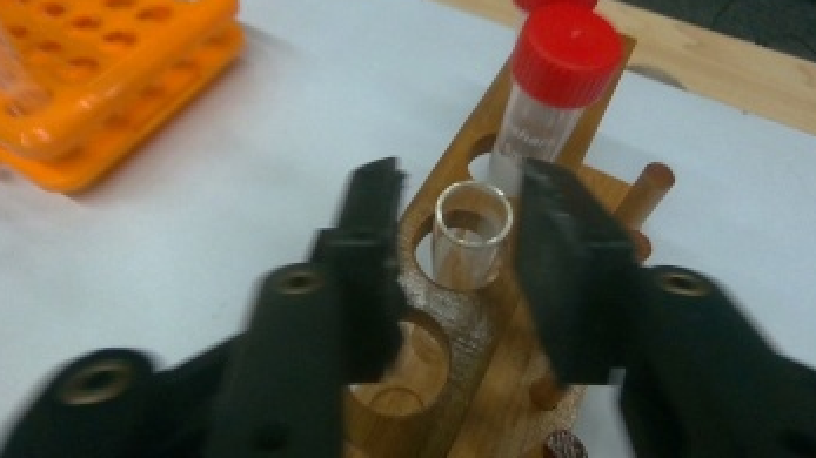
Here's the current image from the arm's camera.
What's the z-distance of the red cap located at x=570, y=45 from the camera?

10.1 cm

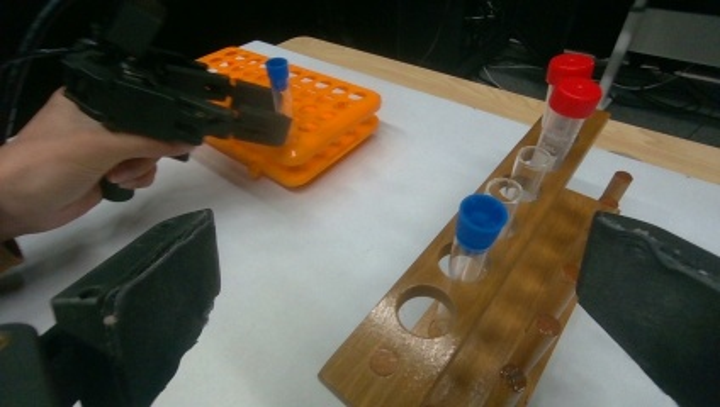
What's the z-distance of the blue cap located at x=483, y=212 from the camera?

13.0 cm

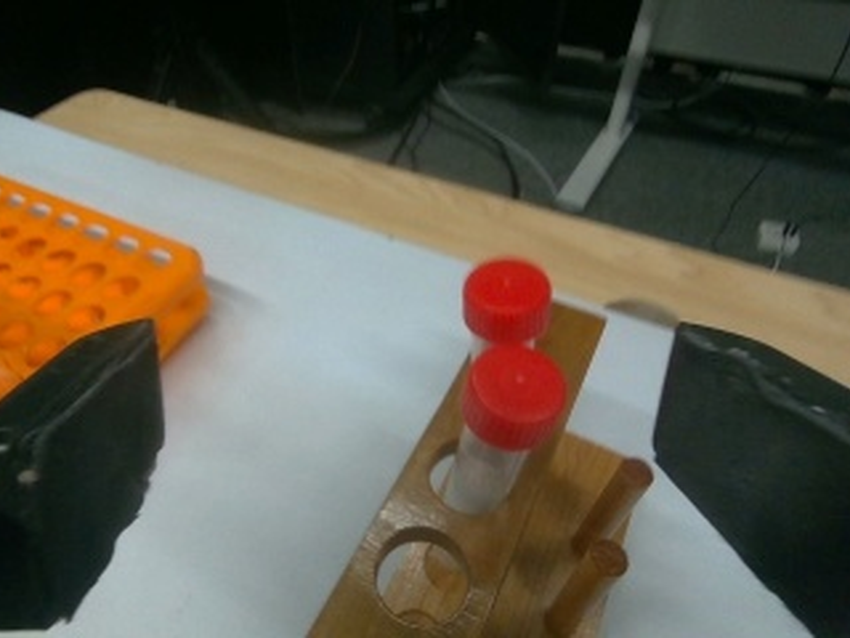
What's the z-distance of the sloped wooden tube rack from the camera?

13.8 cm

